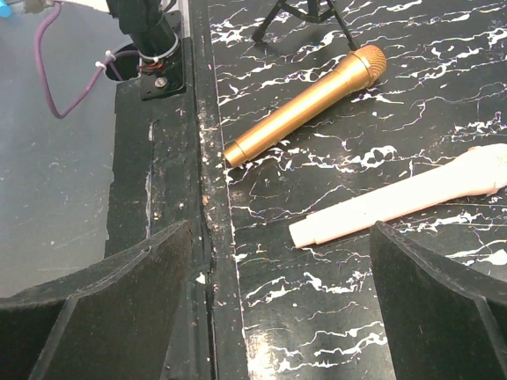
Looking at the image, does the gold microphone at (364,64) sit to the right of the end effector? (yes/no) Yes
For alignment with the pale pink-cream microphone at (486,168), would you move the gripper left or right? right
How far is the pale pink-cream microphone at (486,168) beyond where the jaws currently end, along the gripper axis? Use inches. Digits only. 5.6
What's the along-axis gap between the gripper tips and the gold microphone at (364,64)? Use inches. Digits only. 11.9
